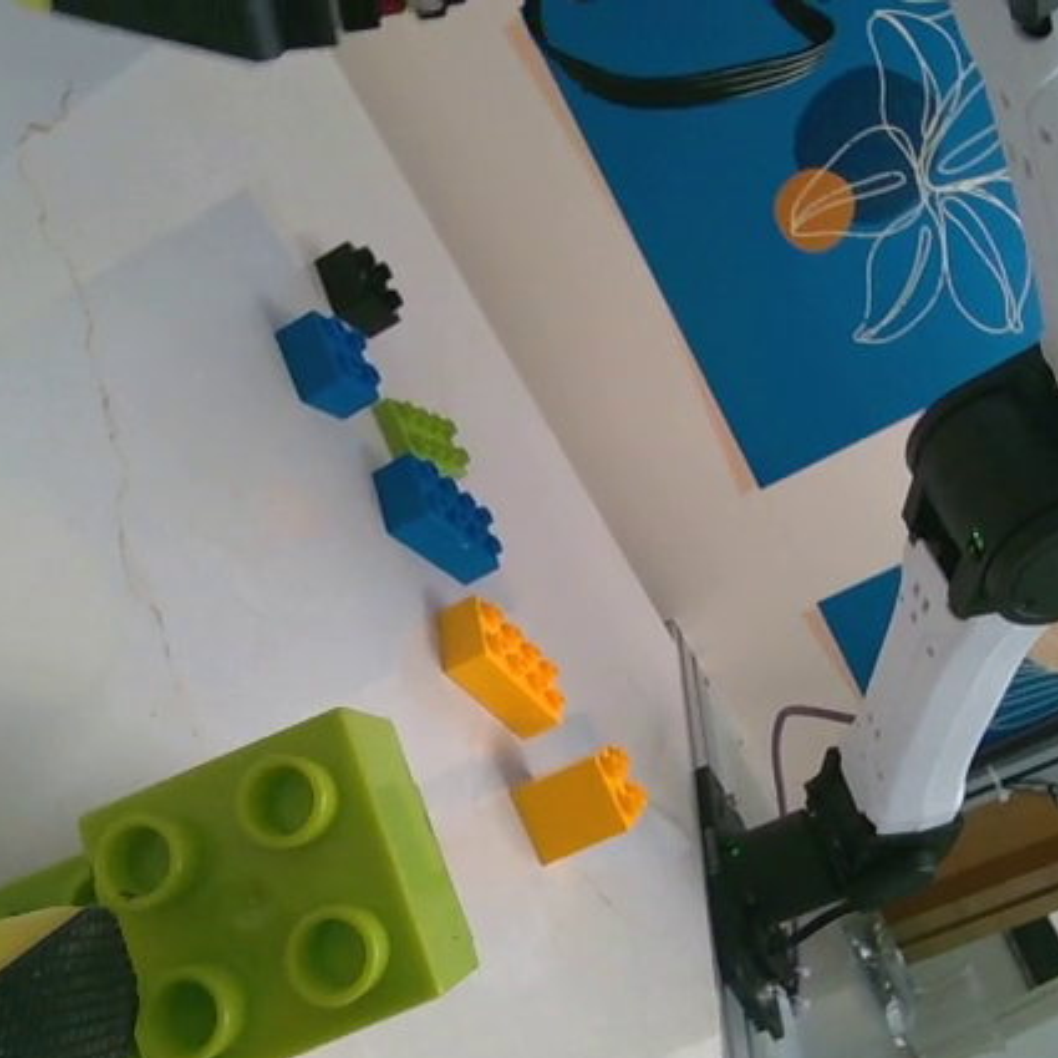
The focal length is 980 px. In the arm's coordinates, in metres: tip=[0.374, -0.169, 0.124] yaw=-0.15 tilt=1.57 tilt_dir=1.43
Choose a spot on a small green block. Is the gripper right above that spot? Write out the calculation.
Small green block: at (275, 882)
Going straight down, the gripper lands at: (447, 1029)
Gap right in the image ≈ -0.019 m
Gap up in the image ≈ 0.009 m
Image right, in the arm's axes = (cos(yaw), sin(yaw)) = (cos(-0.15), sin(-0.15)) = (0.989, -0.149)
Image up, in the arm's axes = (-sin(yaw), cos(yaw)) = (0.149, 0.989)
Move = gap right × image right + gap up × image up = -0.019 × (0.989, -0.149) + 0.009 × (0.149, 0.989) = (-0.017, 0.012) m
New position = tip + move = (0.374, -0.169) + (-0.017, 0.012) = (0.357, -0.157) m
Length of the move = √((-0.017)² + 0.012²) = 0.021 m
Lined up (within 0.02 m)? 0.021 ≥ 0.02, so no
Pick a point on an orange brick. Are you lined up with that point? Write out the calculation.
Orange brick: at (591, 802)
Going straight down, the gripper lands at: (447, 1029)
Gap right in the image ≈ 0.137 m
Gap up in the image ≈ 0.239 m
Image right, in the arm's axes = (cos(yaw), sin(yaw)) = (cos(-0.15), sin(-0.15)) = (0.989, -0.149)
Image up, in the arm's axes = (-sin(yaw), cos(yaw)) = (0.149, 0.989)
Move = gap right × image right + gap up × image up = 0.137 × (0.989, -0.149) + 0.239 × (0.149, 0.989) = (0.171, 0.216) m
New position = tip + move = (0.374, -0.169) + (0.171, 0.216) = (0.545, 0.047) m
Length of the move = √(0.171² + 0.216²) = 0.275 m
Lined up (within 0.02 m)? 0.275 ≥ 0.02, so no
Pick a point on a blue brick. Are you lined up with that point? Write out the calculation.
Blue brick: at (429, 511)
Going straight down, the gripper lands at: (447, 1029)
Gap right in the image ≈ 0.020 m
Gap up in the image ≈ 0.296 m
Image right, in the arm's axes = (cos(yaw), sin(yaw)) = (cos(-0.15), sin(-0.15)) = (0.989, -0.149)
Image up, in the arm's axes = (-sin(yaw), cos(yaw)) = (0.149, 0.989)
Move = gap right × image right + gap up × image up = 0.020 × (0.989, -0.149) + 0.296 × (0.149, 0.989) = (0.064, 0.290) m
New position = tip + move = (0.374, -0.169) + (0.064, 0.290) = (0.438, 0.121) m
Length of the move = √(0.064² + 0.290²) = 0.297 m
Lined up (within 0.02 m)? 0.297 ≥ 0.02, so no
